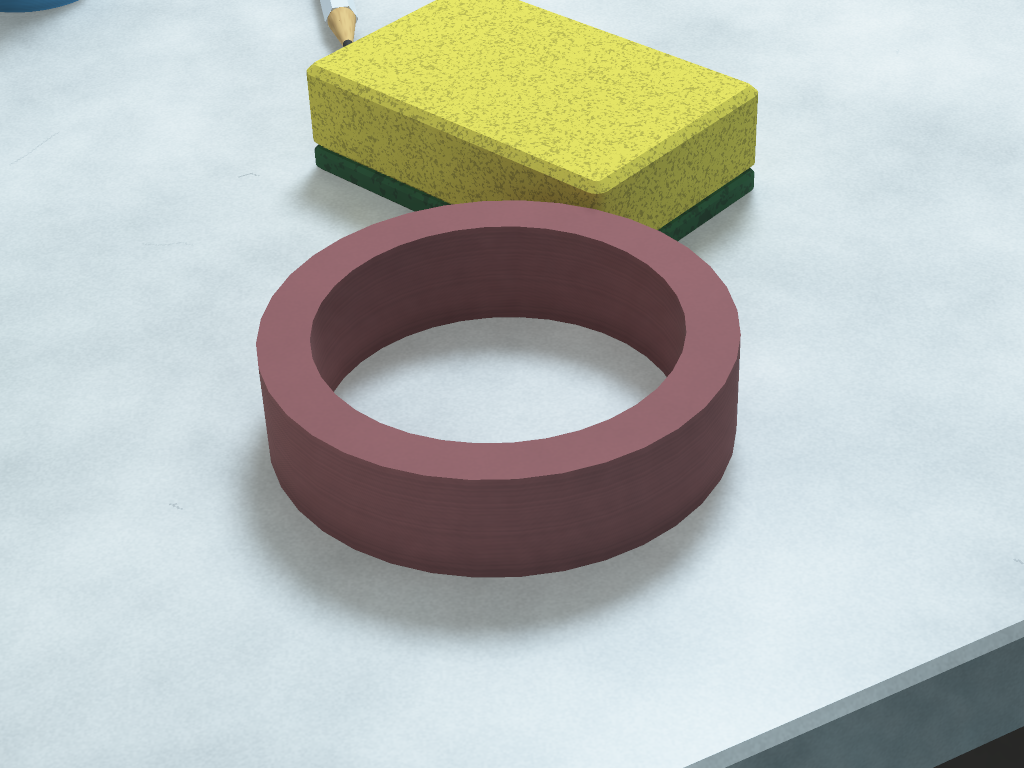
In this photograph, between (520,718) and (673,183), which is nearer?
(520,718)

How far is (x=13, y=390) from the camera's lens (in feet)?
1.421

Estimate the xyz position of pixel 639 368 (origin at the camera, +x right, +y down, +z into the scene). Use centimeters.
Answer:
(2.8, -0.3, 43.2)

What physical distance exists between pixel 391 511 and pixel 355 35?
0.738ft

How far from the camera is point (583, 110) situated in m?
0.465

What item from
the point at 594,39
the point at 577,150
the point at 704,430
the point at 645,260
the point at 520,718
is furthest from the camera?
the point at 594,39

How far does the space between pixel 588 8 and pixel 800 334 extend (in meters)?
0.169

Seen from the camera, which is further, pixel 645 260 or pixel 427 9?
pixel 427 9

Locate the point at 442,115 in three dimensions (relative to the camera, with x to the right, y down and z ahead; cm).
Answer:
(-1.6, -6.2, 46.5)

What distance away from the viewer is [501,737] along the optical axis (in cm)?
34.7

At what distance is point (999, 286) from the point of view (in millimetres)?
453

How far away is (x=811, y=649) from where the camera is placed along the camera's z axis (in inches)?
14.24

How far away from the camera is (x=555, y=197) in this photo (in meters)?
0.448

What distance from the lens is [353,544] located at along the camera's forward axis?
1.269 feet

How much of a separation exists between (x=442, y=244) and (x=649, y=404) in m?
0.075

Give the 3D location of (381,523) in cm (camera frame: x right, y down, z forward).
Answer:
(-2.5, 2.6, 37.9)

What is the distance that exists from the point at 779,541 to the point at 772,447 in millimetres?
29

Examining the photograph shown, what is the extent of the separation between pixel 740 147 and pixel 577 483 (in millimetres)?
137

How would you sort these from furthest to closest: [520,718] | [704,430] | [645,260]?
[645,260] → [704,430] → [520,718]

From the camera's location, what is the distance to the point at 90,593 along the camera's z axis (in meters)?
0.380

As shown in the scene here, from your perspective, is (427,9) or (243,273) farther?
(427,9)

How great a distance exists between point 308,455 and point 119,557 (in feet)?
0.139

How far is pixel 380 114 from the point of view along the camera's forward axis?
18.75 inches
